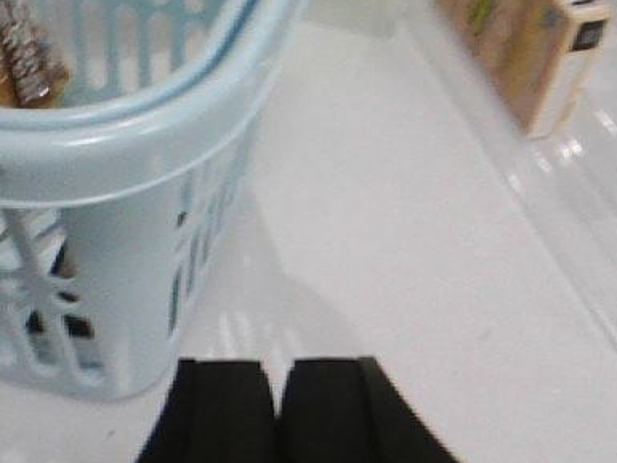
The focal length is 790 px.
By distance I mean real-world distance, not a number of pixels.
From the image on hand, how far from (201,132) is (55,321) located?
4.70 inches

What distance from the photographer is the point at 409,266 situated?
0.414m

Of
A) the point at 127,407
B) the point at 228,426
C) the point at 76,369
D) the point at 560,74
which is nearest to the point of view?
the point at 228,426

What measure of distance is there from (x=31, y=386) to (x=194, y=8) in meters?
0.198

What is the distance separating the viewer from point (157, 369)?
1.116ft

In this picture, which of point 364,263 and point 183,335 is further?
point 364,263

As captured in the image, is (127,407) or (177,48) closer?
(127,407)

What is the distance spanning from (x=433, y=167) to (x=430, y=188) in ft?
0.056

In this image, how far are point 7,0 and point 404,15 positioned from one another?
0.894ft

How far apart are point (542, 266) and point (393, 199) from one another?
8.6 centimetres

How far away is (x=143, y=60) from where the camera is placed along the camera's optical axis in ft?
1.374

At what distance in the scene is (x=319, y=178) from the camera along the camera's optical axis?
0.451 metres

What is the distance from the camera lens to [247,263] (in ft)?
1.336

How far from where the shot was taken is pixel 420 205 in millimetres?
443

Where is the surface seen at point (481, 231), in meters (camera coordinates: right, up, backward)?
(0.093, 0.000, -0.433)

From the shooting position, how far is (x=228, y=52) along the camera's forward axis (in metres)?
0.218

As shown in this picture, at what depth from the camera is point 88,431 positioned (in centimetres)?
34.0

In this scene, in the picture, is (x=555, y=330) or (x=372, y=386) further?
(x=555, y=330)

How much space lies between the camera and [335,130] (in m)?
0.479

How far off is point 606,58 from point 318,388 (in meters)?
0.496

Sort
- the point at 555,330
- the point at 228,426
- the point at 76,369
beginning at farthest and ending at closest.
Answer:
the point at 555,330 > the point at 76,369 > the point at 228,426

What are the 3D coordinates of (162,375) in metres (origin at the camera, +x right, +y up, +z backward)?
(-0.066, -0.065, -0.358)

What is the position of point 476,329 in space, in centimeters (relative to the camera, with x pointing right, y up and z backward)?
(8.1, -4.7, -39.1)
